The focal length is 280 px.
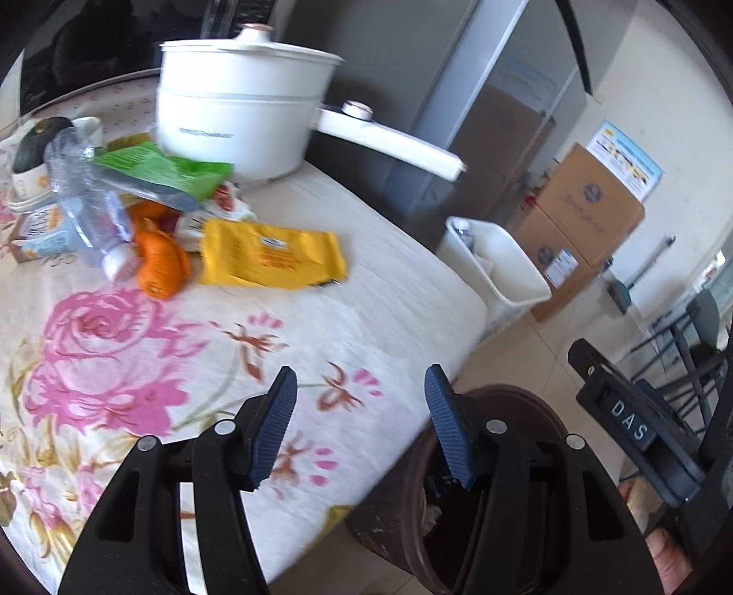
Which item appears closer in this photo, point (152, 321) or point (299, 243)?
point (152, 321)

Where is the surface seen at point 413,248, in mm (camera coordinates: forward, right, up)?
(338, 65, 67)

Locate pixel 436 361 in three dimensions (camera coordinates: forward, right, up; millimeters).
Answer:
(241, 67, -52)

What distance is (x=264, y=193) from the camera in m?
0.314

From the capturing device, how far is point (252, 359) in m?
0.187

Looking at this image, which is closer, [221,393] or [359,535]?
[221,393]

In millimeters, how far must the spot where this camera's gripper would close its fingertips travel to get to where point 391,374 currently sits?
93

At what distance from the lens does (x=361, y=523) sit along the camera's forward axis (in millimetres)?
296

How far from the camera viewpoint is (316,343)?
0.214m

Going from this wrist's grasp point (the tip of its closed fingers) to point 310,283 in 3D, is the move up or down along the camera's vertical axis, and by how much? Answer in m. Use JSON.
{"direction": "up", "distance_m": 0.051}

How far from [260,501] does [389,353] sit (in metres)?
0.151

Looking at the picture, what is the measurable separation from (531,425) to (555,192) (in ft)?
2.835

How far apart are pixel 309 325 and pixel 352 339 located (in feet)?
0.121

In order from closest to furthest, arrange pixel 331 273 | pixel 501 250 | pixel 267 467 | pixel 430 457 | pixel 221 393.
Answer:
pixel 267 467, pixel 221 393, pixel 430 457, pixel 331 273, pixel 501 250

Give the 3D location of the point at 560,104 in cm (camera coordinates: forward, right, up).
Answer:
(47.4, 54.1, 54.0)

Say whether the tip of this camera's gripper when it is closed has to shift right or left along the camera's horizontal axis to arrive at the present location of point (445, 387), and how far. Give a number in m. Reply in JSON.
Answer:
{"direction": "right", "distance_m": 0.031}

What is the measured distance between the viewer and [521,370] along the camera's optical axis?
0.737 meters

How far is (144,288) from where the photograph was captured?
0.173m

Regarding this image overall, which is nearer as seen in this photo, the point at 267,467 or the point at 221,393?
the point at 267,467

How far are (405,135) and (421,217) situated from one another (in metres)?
0.202

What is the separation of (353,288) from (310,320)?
0.059 meters

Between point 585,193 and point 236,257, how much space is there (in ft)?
3.388

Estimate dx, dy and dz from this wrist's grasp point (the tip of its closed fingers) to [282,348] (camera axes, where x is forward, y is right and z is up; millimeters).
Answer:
(70, -57, 1)

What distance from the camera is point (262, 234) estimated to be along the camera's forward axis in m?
0.237

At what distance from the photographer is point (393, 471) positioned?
0.193m

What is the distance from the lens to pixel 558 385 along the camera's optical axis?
29.92 inches

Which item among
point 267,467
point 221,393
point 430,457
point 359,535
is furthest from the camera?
point 359,535
